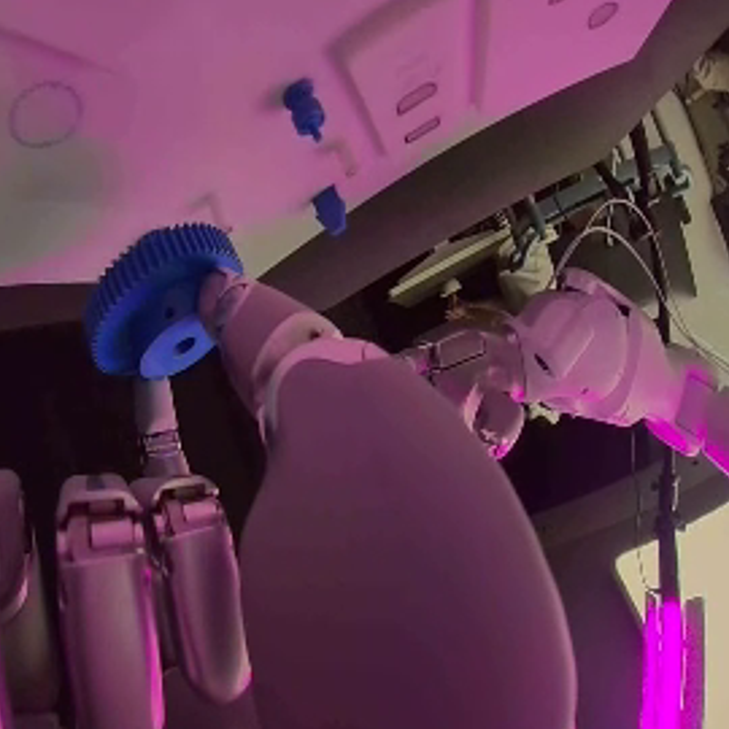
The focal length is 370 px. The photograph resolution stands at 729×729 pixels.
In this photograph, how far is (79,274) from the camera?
15.8cm

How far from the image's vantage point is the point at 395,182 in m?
0.311

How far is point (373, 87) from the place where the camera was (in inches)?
6.36

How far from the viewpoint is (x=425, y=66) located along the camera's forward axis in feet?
0.531

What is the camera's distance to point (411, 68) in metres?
0.159

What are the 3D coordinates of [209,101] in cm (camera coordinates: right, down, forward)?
(-5.5, -8.7, 12.4)

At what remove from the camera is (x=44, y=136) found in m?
0.082

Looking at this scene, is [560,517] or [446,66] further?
[560,517]

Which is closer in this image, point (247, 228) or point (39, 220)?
point (39, 220)

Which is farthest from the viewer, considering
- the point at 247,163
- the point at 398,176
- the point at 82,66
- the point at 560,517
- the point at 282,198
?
the point at 560,517

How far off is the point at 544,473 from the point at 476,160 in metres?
2.920

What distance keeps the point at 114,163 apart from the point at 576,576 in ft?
8.891

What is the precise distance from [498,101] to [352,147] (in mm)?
111

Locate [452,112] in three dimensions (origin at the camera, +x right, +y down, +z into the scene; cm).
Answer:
(6.1, -12.8, 21.9)

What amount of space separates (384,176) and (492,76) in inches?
4.41

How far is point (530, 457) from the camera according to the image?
111.29 inches

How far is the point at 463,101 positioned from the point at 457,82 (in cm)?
2.6

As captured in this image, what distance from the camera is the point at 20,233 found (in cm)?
10.4

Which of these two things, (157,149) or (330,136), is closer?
(157,149)

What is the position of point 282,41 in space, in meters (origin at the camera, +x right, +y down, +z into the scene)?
(-0.024, -0.099, 0.119)

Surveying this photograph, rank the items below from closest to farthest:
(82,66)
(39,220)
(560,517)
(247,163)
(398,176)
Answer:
(82,66), (39,220), (247,163), (398,176), (560,517)

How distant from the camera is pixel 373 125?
0.645 feet
